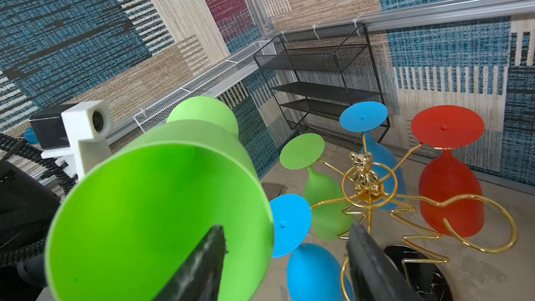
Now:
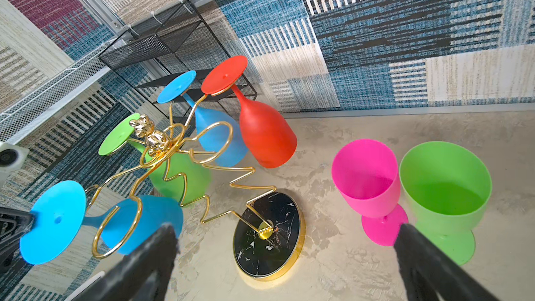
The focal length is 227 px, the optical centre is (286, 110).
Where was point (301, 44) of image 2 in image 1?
[477, 91]
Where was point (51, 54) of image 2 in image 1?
[217, 45]
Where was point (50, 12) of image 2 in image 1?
[225, 10]
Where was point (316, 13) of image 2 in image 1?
[523, 64]
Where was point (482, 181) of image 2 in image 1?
out of view
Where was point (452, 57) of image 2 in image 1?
out of view
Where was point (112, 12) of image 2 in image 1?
[267, 16]
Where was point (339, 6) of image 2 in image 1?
out of view
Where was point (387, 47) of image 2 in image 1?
out of view
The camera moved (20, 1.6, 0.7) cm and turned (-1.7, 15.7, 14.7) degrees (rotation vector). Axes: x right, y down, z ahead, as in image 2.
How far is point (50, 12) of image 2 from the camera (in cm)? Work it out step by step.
In image 1: (225, 10)
Lens distortion: small, but non-square pixels can throw off triangulation
Depth ~ 63.1 cm
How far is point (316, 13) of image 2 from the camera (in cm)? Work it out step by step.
In image 1: (523, 64)
Lens distortion: small, but non-square pixels can throw off triangulation
Depth ~ 48.4 cm
